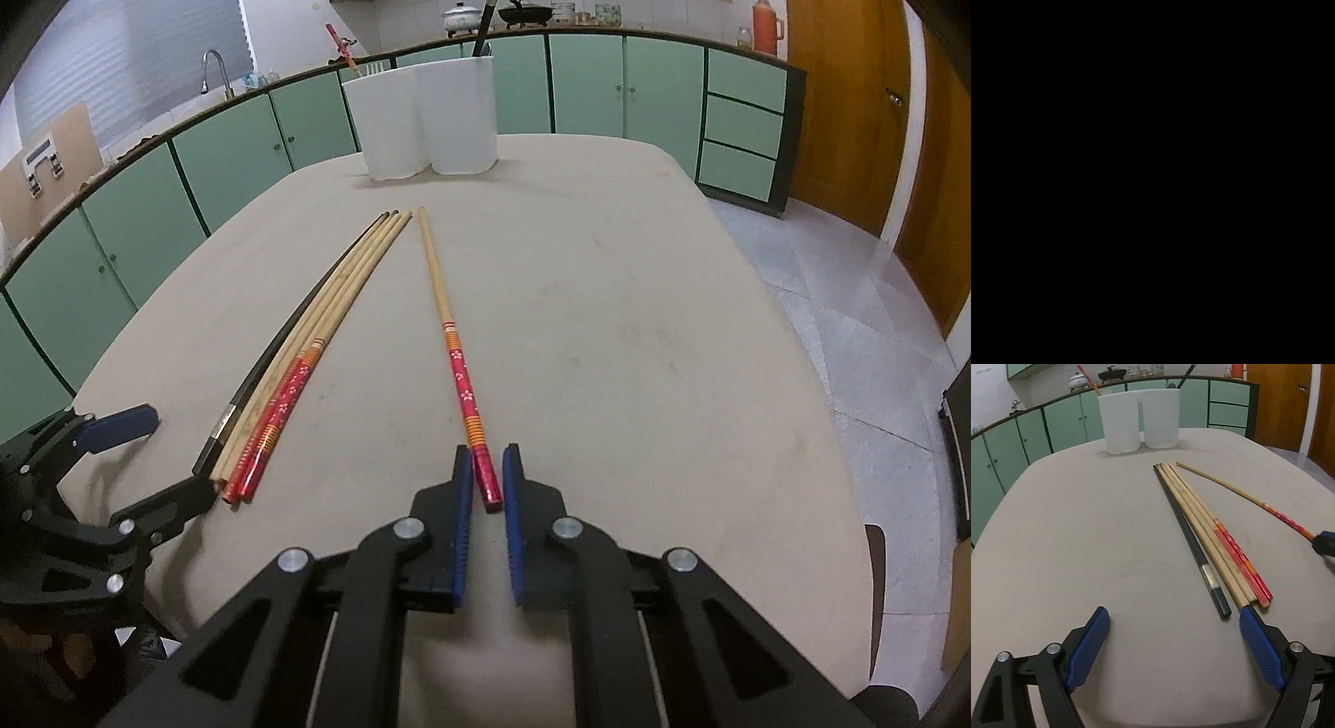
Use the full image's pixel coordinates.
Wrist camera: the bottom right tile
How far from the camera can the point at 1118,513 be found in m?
0.20

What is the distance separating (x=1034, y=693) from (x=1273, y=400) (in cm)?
279.3

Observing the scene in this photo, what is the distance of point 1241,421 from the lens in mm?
1438

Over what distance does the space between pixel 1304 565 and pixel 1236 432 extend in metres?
1.90

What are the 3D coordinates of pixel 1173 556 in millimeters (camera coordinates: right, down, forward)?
(16, 8, 152)

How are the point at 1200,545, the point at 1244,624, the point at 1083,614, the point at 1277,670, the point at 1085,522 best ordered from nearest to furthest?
1. the point at 1277,670
2. the point at 1244,624
3. the point at 1083,614
4. the point at 1200,545
5. the point at 1085,522

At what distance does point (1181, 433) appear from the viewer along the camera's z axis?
0.43 metres

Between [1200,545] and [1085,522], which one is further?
[1085,522]

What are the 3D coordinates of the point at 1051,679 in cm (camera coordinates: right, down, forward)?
(-4.0, 4.8, 5.3)

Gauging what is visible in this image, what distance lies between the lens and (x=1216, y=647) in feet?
0.33

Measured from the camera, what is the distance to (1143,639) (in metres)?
0.11

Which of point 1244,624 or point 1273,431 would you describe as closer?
point 1244,624

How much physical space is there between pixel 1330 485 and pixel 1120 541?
2.19 meters

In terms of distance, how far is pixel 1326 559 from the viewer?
0.13 m

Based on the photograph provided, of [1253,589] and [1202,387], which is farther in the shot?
[1202,387]

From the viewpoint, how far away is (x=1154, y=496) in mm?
218

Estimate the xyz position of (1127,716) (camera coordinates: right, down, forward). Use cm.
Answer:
(-1.7, 9.1, 7.5)

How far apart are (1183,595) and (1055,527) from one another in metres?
0.16

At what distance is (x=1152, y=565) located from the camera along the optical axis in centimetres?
14.8

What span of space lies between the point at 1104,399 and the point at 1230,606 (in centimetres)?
36.0

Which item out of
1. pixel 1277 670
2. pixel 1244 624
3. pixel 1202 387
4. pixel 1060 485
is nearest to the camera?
pixel 1277 670

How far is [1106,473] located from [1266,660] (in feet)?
0.98

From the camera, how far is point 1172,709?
0.08 m
